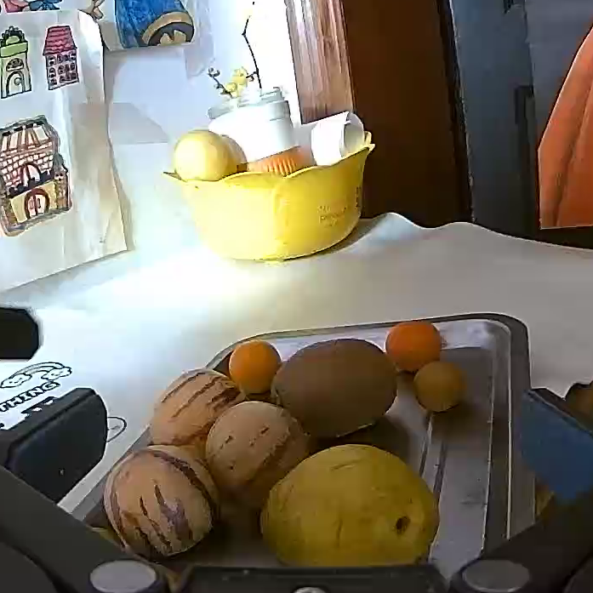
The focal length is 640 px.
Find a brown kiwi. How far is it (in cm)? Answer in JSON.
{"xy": [336, 387], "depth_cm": 30.6}
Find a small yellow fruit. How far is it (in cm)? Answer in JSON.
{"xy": [438, 384], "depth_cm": 31.9}
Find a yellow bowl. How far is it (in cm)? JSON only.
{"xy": [283, 204], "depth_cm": 58.1}
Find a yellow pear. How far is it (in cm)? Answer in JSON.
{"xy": [349, 504], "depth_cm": 20.1}
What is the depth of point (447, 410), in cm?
32.1
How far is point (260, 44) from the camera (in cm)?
73.0
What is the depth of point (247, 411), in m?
0.28
